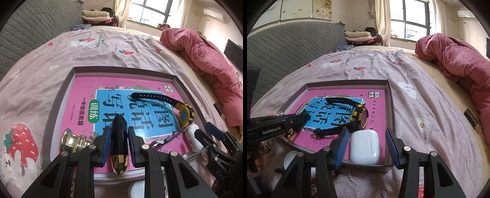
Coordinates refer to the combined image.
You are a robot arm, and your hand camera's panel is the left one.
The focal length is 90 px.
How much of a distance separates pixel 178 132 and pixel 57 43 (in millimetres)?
682

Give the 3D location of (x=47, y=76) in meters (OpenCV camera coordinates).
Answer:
(-0.211, -0.081, 0.202)

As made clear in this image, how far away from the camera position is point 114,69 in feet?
0.733

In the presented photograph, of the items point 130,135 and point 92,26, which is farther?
point 92,26

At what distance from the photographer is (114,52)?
34.5cm

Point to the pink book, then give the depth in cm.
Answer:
[85,91], 19.1 cm

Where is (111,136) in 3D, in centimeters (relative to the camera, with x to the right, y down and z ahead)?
(-1.2, 4.3, 11.9)

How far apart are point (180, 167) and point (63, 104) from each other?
19.0 cm

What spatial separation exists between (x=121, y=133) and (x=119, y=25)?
8.318 ft

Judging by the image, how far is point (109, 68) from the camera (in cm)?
21.9

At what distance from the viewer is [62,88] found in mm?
154

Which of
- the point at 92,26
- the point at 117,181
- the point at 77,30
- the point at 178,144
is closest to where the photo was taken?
the point at 117,181

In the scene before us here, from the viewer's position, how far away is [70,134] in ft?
0.310

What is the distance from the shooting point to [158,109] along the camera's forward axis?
0.187 metres

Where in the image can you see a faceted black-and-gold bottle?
[119,146]

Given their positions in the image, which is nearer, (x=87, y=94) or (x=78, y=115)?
(x=78, y=115)

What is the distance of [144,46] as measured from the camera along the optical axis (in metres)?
0.520

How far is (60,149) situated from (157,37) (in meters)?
1.798

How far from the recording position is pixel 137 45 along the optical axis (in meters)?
0.460
